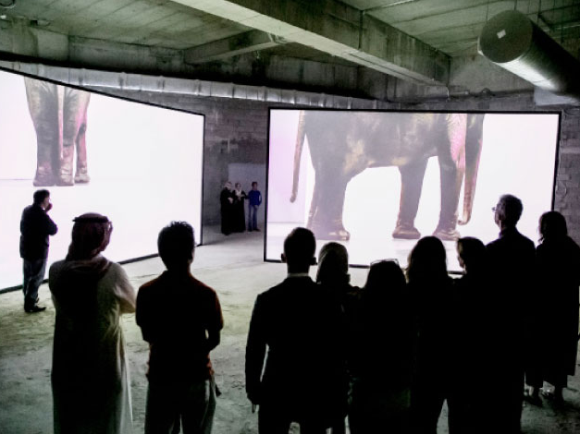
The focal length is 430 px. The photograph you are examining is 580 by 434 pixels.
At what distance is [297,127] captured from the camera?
20.5ft

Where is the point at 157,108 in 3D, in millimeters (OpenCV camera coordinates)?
(-2088, -1717, 6802)

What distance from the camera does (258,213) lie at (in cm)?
1134

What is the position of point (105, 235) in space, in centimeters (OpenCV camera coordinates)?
(-81, 8, 191)

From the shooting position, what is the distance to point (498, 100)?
9358 millimetres

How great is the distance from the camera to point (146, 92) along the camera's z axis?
388 inches

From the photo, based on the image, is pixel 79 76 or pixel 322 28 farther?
pixel 79 76

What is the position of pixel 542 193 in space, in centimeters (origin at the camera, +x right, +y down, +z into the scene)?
(339, -32, 571)

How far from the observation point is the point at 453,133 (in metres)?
5.88

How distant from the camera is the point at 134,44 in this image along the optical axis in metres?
8.38

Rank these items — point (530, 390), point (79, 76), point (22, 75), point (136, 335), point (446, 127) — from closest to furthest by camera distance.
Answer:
point (530, 390) → point (136, 335) → point (22, 75) → point (446, 127) → point (79, 76)

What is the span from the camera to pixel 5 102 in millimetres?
4732

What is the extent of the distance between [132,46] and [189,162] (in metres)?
2.77

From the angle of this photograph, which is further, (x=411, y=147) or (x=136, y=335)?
(x=411, y=147)

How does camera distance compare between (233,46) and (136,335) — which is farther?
(233,46)

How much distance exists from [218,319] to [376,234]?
469 centimetres

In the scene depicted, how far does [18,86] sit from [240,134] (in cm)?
632

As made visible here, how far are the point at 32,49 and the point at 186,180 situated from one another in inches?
133

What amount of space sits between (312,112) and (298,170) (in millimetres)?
864

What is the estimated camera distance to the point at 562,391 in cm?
305

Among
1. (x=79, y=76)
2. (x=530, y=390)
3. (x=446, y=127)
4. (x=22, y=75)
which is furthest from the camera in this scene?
(x=79, y=76)

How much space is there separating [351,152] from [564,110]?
18.7 feet

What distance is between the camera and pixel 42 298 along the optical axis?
16.3 feet
